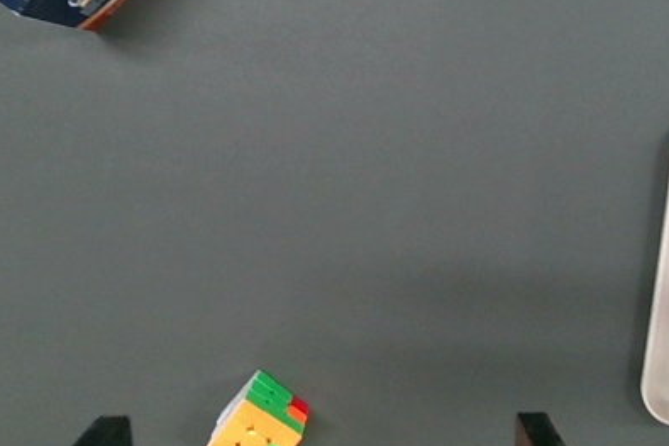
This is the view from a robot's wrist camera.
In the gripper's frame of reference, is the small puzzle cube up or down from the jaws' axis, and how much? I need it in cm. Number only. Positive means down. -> 17.7
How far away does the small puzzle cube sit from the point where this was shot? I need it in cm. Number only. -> 51.1
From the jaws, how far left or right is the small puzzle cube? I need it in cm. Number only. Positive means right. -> -7.1
